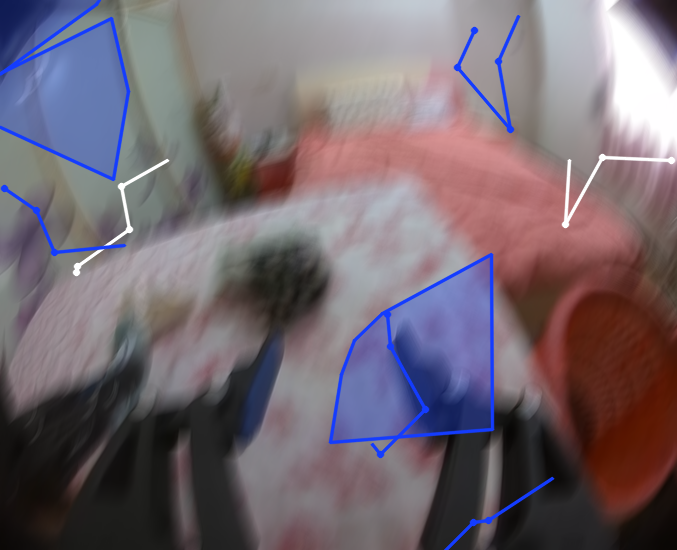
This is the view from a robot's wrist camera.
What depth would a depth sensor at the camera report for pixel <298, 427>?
157 mm
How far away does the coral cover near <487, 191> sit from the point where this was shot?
869 mm
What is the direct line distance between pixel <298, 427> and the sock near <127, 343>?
147 mm
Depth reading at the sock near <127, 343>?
150 mm
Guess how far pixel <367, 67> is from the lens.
1703 mm
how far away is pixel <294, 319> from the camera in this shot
229 mm
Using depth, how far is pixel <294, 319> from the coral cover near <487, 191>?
976 mm
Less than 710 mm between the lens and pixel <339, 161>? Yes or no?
no
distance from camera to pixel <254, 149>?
1888 mm
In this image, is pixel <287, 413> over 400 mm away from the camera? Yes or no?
no
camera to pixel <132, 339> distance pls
156 mm
